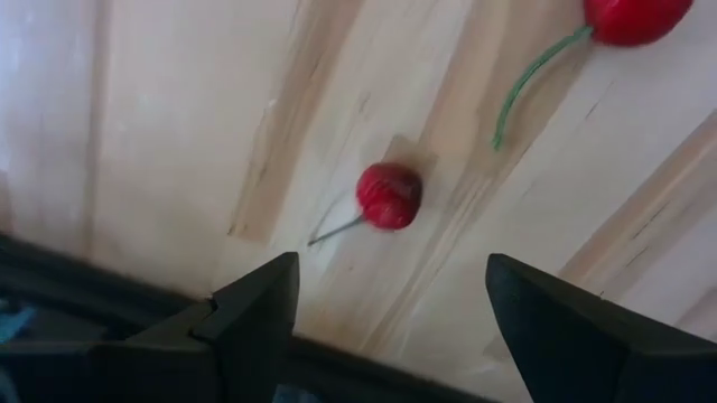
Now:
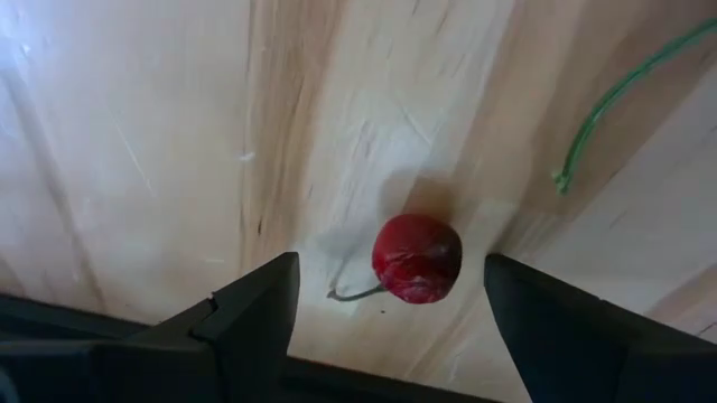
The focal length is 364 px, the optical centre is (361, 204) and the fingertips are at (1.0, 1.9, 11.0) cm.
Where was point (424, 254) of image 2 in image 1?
[395, 190]
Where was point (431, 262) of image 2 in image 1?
[401, 194]
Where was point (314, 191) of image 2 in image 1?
[315, 140]
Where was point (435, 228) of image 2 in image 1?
[404, 173]
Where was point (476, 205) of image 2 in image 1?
[435, 162]
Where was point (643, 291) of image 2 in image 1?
[556, 252]
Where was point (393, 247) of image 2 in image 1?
[372, 180]
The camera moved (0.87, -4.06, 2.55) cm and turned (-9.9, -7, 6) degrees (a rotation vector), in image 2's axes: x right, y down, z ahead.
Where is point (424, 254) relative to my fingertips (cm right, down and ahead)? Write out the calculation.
Same point in image 1: (395, 190)
Lens distortion: small
Corrected for the turn = (395, 190) rotated by (9.9, 7, -6) degrees = (437, 119)
Shift in y = 119 − 254 = -135 px
Pixels from centre = 119 − 204 = -85 px
Depth = (focal length × move down − pixels from centre × move ahead) / shift = (364 × (-4.06) − (-85) × 2.55) / (-135) = (-1477.84 − (-216.75)) / (-135) = -1261.09 / (-135) = 9.3 cm
Right of the camera = (x − centre x) × depth / focal length = (424 − 361) × 9.3 / 364 = 1.6 cm
Down from the camera = (y − centre y) × depth / focal length = (254 − 204) × 9.3 / 364 = 1.3 cm
Offset = (right, down, depth) − fingertips = (1.6, 1.3, 9.3) − (1.0, 1.9, 11.0) = (0.6, -0.6, -1.7) cm
If I closed now, would that point be between the fingertips? maybe
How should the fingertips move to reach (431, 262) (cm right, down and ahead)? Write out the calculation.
Same point in image 1: (401, 194)
Lens distortion: small
Corrected for the turn = (401, 194) rotated by (9.9, 7, -6) degrees = (444, 122)
Shift in y = 122 − 262 = -140 px
Pixels from centre = 122 − 204 = -82 px
Depth = (focal length × move down − pixels from centre × move ahead) / shift = (364 × (-4.06) − (-82) × 2.55) / (-140) = (-1477.84 − (-209.1)) / (-140) = -1268.74 / (-140) = 9.1 cm
Right of the camera = (x − centre x) × depth / focal length = (431 − 361) × 9.1 / 364 = 1.8 cm
Down from the camera = (y − centre y) × depth / focal length = (262 − 204) × 9.1 / 364 = 1.4 cm
Offset = (right, down, depth) − fingertips = (1.8, 1.4, 9.1) − (1.0, 1.9, 11.0) = (0.8, -0.5, -1.9) cm
If I closed now, would that point be between the fingertips? maybe
